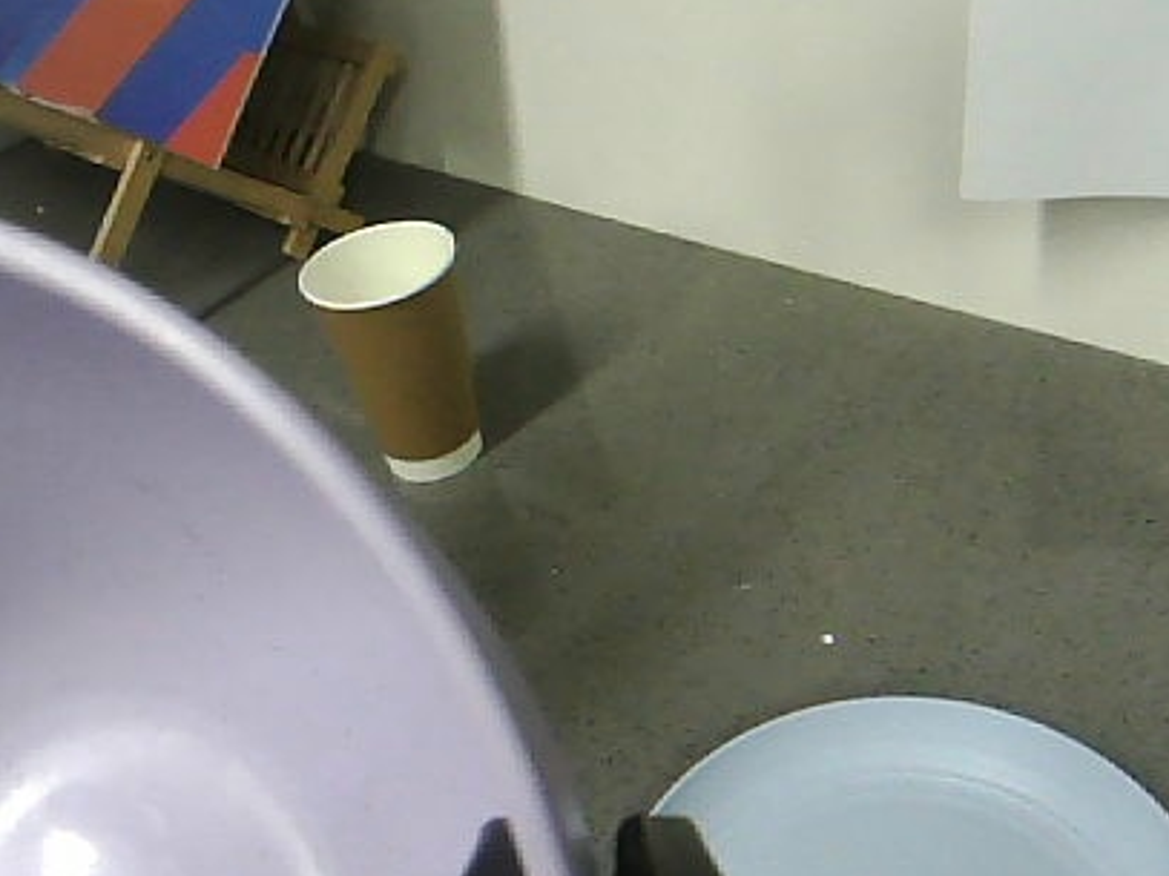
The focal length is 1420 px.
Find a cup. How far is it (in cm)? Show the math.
Pixel: (380, 288)
Opposite edges: (371, 228), (409, 480)
Apparent size = √((409 − 371)² + (480 − 228)²) = 255 px
Real size ≈ 14.4 cm
Distance = focal length × real size ÷ apparent size = 1420 × 14.4 ÷ 255 = 80.2 cm
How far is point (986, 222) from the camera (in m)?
0.82
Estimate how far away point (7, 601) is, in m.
0.16
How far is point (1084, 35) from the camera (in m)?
0.68
